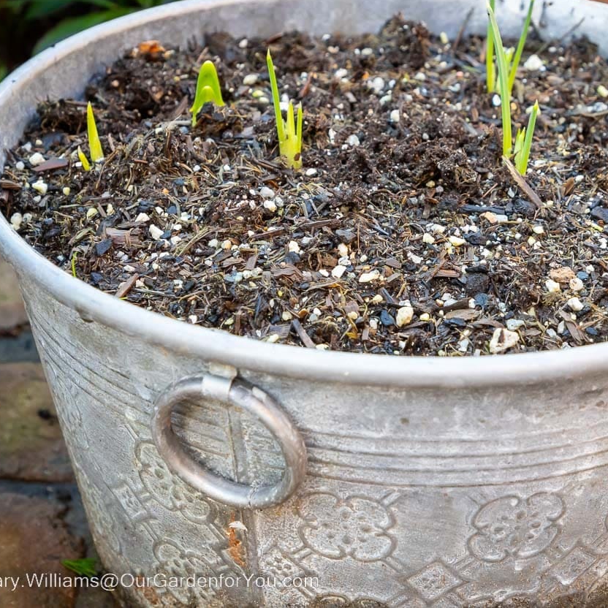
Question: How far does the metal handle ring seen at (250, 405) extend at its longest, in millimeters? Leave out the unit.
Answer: 64

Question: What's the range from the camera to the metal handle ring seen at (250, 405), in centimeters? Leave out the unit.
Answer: 51.3

